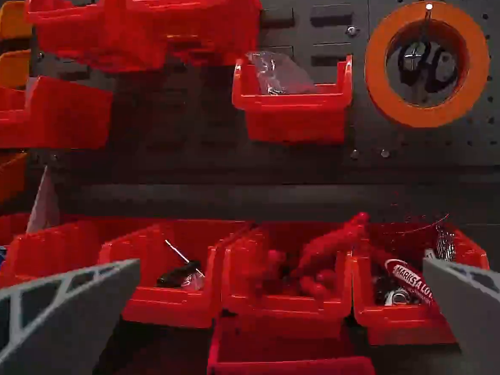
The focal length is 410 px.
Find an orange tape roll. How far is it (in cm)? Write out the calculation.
Pixel: (453, 29)
Edges: (365, 65), (489, 65)
Apparent span = 489 − 365 = 124 px
Actual span ≈ 11.2 cm
Depth = focal length × actual span / apparent span = 410 × 11.2 / 124 = 37.0 cm
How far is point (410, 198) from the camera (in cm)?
48.9
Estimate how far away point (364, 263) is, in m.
0.326
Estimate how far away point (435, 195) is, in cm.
48.4
